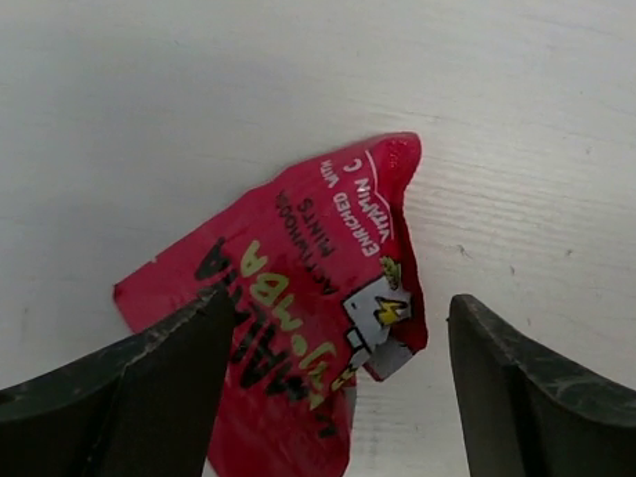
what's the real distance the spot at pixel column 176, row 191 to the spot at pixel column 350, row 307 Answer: about 2.6 in
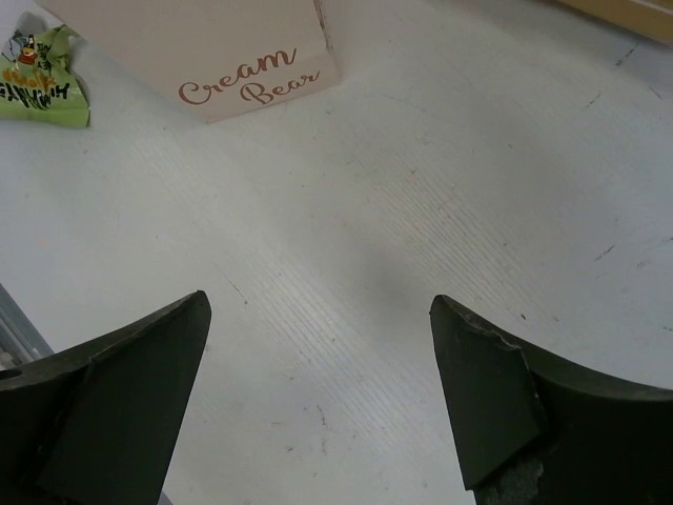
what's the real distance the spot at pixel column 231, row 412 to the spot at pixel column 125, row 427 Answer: about 9.4 in
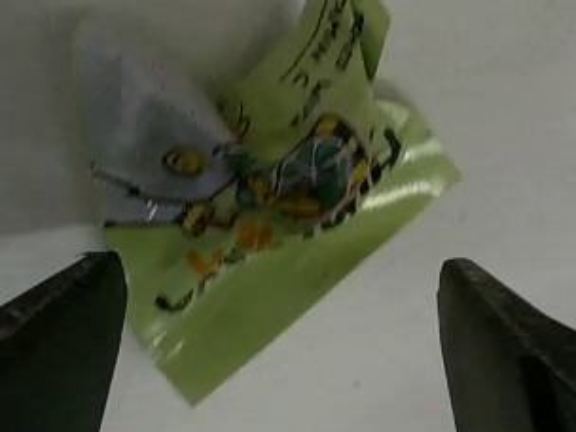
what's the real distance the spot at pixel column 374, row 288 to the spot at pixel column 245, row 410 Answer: about 2.1 in
